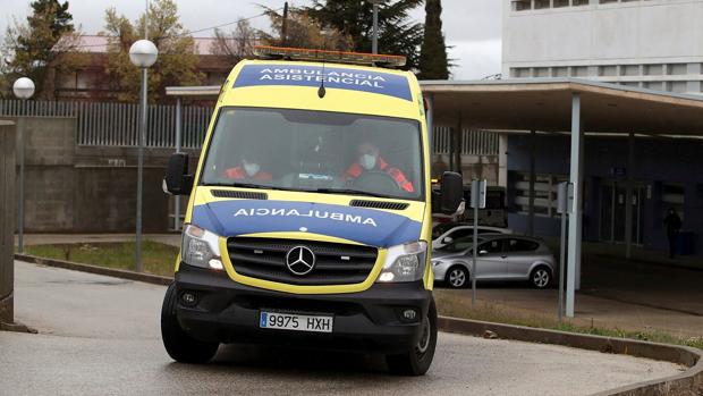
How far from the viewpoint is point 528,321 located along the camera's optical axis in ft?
60.3

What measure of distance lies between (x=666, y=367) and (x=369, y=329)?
14.0 feet

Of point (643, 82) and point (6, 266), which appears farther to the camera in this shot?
point (643, 82)

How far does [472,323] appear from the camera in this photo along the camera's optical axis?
1705 centimetres

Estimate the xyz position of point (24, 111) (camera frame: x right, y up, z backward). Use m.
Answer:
(-12.72, 3.35, -50.25)

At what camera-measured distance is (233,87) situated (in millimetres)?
11633

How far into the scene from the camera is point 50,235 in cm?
4141

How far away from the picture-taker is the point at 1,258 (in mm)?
13203

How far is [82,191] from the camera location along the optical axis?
4272cm

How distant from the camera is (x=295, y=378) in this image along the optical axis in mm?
10562

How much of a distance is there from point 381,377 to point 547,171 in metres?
44.1

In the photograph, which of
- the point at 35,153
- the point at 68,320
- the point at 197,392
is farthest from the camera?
the point at 35,153

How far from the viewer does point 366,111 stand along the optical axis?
11.5 metres

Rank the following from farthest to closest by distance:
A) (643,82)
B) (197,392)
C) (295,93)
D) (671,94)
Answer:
(643,82) > (671,94) > (295,93) > (197,392)

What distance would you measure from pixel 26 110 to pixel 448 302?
32.6 m

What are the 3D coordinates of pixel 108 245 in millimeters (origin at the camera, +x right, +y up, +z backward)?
(-6929, -1357, -36812)

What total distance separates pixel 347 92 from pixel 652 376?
3885 millimetres

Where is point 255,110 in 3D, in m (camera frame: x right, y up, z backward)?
(-0.85, 0.77, -11.41)

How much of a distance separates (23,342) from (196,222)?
2.58m

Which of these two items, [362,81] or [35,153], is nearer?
[362,81]

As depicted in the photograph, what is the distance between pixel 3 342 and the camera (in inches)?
463

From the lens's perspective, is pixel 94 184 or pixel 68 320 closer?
pixel 68 320

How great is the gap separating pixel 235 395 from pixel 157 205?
35369mm
